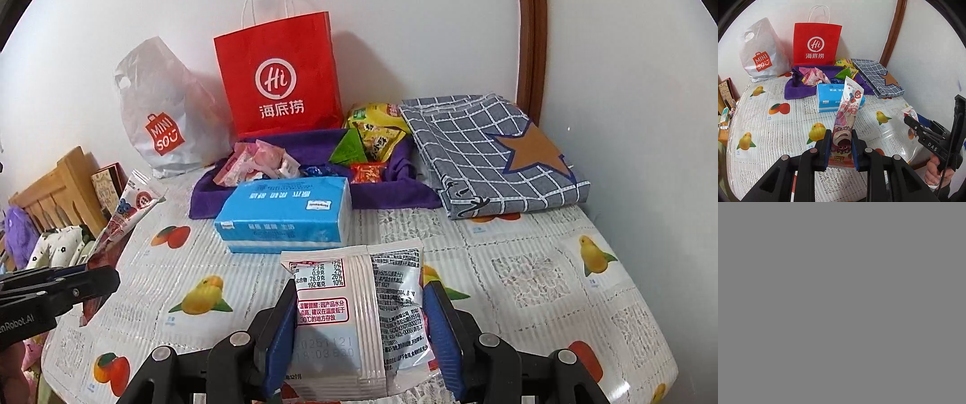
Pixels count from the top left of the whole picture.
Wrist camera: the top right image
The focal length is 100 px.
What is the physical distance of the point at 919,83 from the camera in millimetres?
469

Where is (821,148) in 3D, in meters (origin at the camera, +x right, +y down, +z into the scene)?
(-0.016, 0.035, 0.078)

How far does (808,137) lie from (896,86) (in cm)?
55.4

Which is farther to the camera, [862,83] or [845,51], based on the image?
[845,51]

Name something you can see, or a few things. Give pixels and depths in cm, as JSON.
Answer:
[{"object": "purple cloth", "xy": [791, 91], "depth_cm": 30.8}]

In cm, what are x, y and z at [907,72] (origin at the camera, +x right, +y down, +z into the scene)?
(49.6, -26.5, 54.0)

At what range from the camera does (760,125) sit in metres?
0.219

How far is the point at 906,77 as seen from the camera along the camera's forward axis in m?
0.563

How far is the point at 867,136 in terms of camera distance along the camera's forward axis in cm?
27.6

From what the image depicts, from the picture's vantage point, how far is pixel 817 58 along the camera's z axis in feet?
1.462

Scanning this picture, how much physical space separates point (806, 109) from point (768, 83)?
259mm

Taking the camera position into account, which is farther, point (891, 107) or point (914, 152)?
point (891, 107)

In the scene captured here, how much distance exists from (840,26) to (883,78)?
0.406 metres

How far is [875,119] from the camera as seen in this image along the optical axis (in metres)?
0.337

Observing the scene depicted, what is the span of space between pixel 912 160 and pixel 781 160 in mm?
394

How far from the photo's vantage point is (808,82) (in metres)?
0.315

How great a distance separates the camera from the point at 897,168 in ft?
0.160

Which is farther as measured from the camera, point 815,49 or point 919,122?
point 815,49
